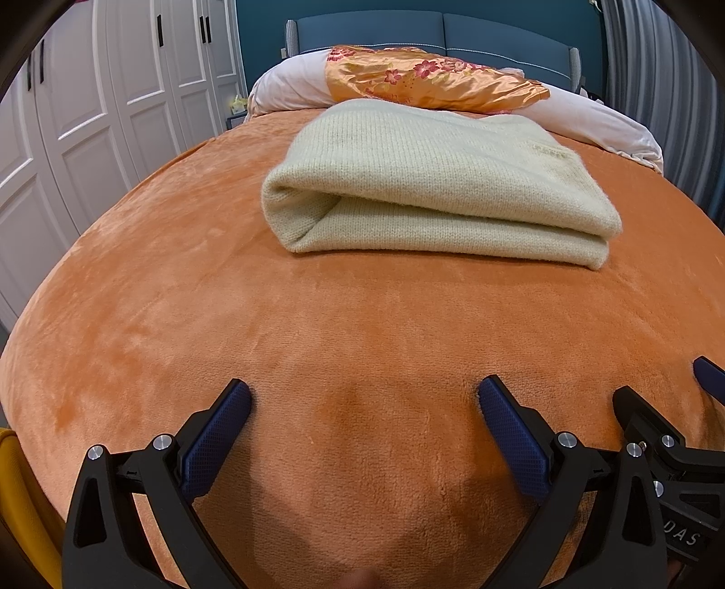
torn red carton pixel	not in the image
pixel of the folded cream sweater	(435,181)
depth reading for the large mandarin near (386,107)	large mandarin not visible
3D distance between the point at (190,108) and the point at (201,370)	174.7 cm
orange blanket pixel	(181,317)
